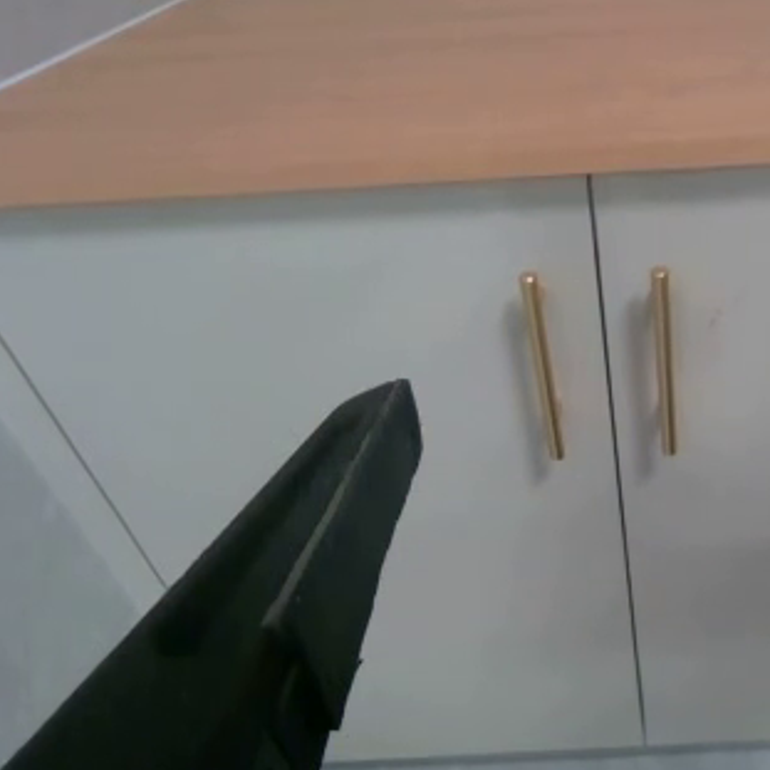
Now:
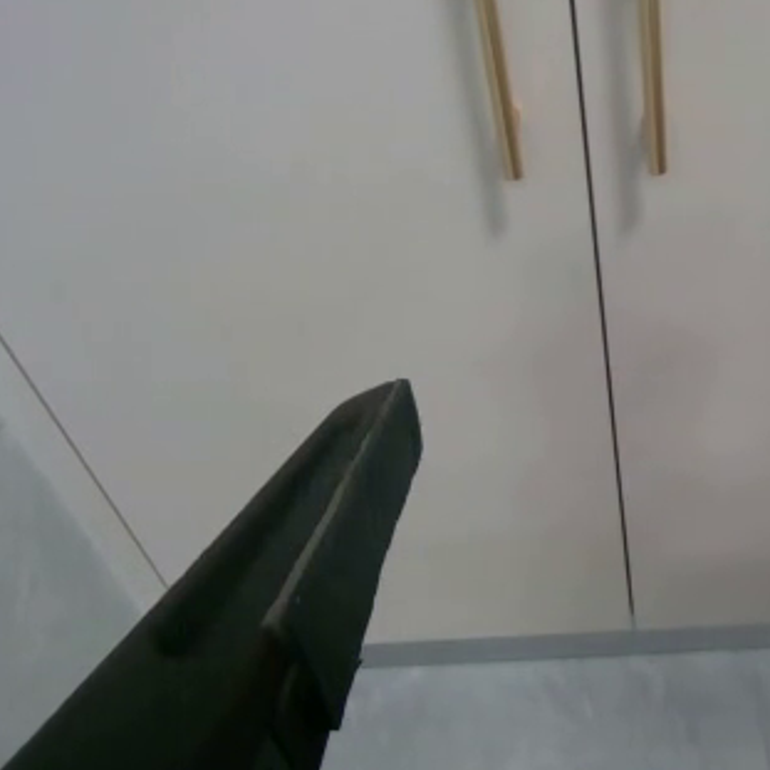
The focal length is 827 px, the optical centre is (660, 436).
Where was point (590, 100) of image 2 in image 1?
[616, 398]
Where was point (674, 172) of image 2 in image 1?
[684, 451]
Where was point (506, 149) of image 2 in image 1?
[551, 443]
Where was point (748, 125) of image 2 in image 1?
[740, 411]
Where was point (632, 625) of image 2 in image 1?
[643, 739]
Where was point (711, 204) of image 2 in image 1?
[711, 460]
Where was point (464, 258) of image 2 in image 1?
[513, 497]
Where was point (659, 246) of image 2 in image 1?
[670, 487]
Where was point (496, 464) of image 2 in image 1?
[533, 631]
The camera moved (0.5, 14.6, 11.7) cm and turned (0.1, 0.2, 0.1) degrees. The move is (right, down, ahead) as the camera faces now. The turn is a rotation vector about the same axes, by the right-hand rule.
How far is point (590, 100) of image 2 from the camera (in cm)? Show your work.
Same point in image 1: (616, 398)
Lens distortion: small
Corrected for the turn = (616, 398) rotated by (-0.1, -0.2, -0.1) degrees = (613, 400)
Shift in y = 400 − 100 = 300 px
Pixels from centre = 400 − 436 = -36 px
Depth = (focal length × move down − pixels from centre × move ahead) ÷ shift = (827 × 14.6 − (-36) × 11.7) ÷ 300 = (12074.2 − (-421.2)) ÷ 300 = 12495.4 ÷ 300 = 41.7 cm
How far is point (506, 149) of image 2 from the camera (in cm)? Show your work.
Same point in image 1: (551, 443)
Lens distortion: small
Corrected for the turn = (551, 443) rotated by (-0.1, -0.2, -0.1) degrees = (548, 445)
Shift in y = 445 − 149 = 296 px
Pixels from centre = 445 − 436 = 9 px
Depth = (focal length × move down − pixels from centre × move ahead) ÷ shift = (827 × 14.6 − 9 × 11.7) ÷ 296 = (12074.2 − 105.3) ÷ 296 = 11968.9 ÷ 296 = 40.4 cm
